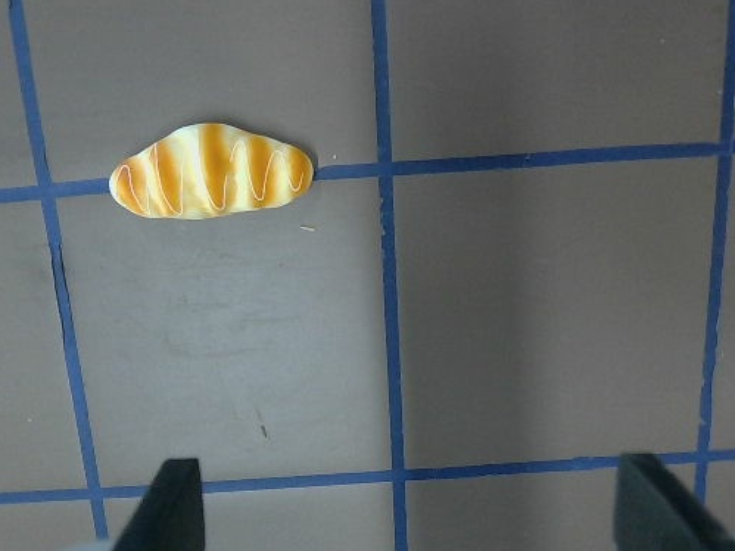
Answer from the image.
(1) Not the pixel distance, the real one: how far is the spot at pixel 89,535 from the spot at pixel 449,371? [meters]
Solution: 0.316
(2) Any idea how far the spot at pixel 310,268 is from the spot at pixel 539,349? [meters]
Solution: 0.182
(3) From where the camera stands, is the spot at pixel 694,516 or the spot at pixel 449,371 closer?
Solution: spot at pixel 694,516
